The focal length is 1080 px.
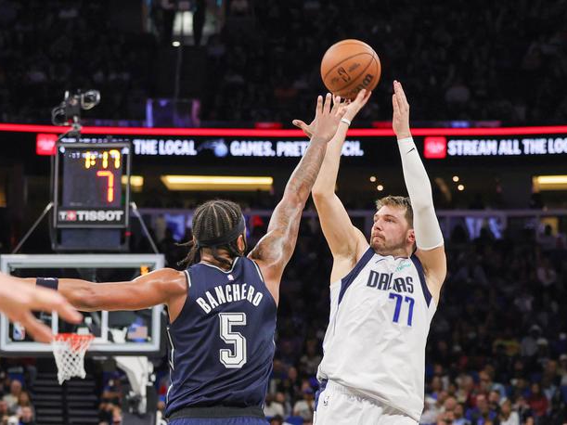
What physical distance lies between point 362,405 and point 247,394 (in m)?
1.21

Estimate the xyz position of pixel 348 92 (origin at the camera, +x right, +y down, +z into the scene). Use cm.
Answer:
(38, -70, 636)

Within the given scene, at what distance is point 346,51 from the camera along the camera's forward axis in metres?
6.52

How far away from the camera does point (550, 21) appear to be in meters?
24.0

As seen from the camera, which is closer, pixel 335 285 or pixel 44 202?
pixel 335 285

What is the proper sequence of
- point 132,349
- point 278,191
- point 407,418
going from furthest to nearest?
1. point 278,191
2. point 132,349
3. point 407,418

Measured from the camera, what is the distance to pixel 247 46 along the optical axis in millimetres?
24311

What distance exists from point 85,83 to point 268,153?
14.2 ft

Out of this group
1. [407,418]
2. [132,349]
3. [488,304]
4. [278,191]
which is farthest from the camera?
[278,191]

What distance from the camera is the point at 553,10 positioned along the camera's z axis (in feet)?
79.4

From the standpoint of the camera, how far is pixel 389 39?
2390 centimetres

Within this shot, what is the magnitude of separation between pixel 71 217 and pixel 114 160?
792 millimetres

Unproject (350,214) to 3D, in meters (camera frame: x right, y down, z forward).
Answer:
(1.46, 0.05, 23.68)

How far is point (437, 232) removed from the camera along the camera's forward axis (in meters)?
5.43

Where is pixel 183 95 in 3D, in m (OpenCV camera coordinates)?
(-2.18, -2.55, 23.54)

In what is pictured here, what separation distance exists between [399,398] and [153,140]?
16.4 m

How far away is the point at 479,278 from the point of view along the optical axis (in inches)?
830

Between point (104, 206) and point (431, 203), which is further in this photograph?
point (104, 206)

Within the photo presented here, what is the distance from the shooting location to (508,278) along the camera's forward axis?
21.2 metres

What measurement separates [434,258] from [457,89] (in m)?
17.5

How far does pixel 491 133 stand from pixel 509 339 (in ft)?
13.8

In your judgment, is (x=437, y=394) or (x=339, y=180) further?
(x=339, y=180)

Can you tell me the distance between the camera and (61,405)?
714 inches
